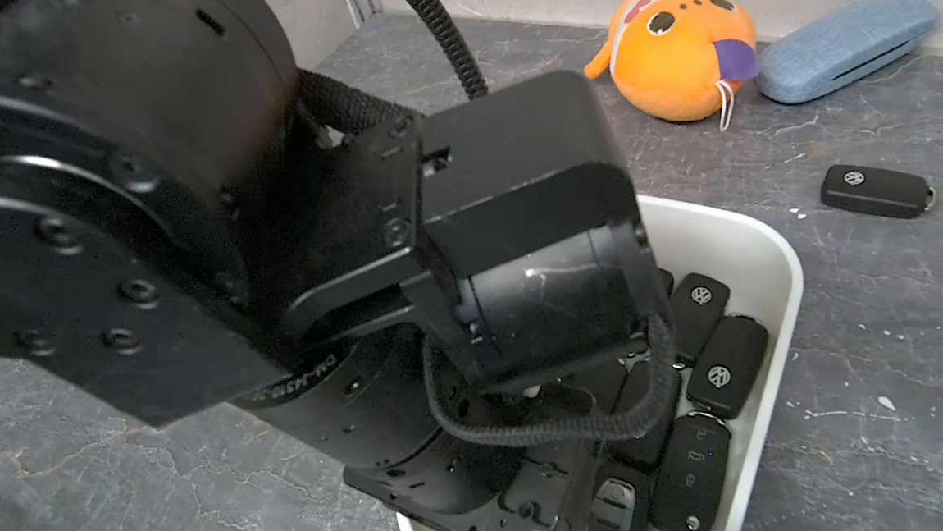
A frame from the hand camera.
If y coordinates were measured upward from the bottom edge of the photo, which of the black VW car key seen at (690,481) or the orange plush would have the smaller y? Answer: The black VW car key.
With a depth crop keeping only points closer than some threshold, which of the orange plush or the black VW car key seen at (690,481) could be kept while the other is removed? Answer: The black VW car key.
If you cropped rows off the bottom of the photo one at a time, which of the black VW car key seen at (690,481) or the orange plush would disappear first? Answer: The black VW car key.
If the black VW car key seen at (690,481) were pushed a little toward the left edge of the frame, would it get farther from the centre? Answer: No.
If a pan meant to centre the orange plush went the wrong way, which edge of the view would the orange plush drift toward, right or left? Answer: Right.
